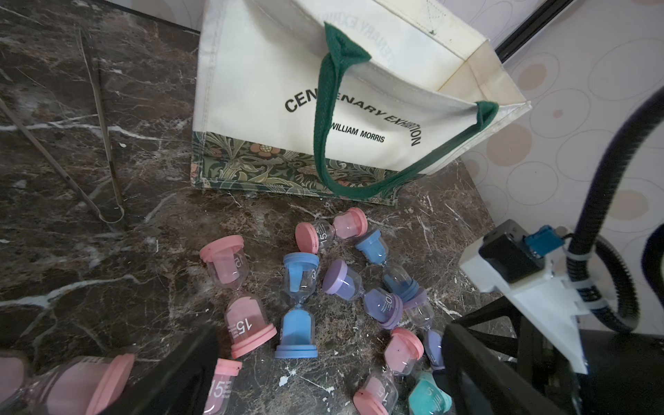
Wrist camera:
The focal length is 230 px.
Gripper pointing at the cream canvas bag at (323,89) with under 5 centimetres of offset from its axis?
No.
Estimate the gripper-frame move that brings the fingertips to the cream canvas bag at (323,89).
0.4 centimetres left; 8.3 centimetres up; 11.8 centimetres forward.
